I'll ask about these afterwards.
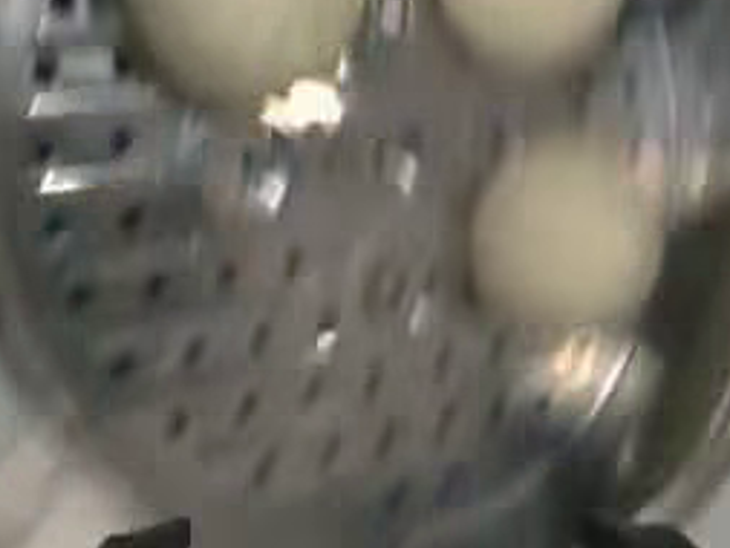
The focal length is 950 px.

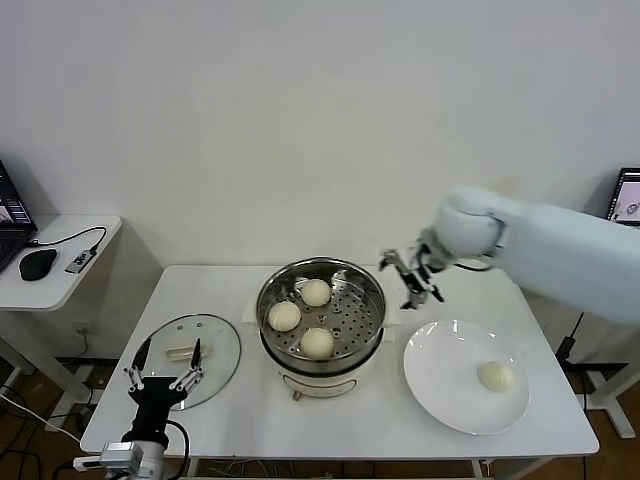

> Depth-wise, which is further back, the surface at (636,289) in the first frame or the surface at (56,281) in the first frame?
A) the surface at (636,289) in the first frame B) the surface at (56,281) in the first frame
A)
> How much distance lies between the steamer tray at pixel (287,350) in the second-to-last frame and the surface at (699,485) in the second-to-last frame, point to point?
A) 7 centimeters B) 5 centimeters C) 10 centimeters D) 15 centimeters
D)
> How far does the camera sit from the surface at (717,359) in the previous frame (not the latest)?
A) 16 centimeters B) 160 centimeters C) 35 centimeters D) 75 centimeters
C)
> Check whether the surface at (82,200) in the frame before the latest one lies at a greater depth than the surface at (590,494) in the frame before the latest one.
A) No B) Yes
A)
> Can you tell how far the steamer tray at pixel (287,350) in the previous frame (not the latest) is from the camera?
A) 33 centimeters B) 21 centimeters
A)
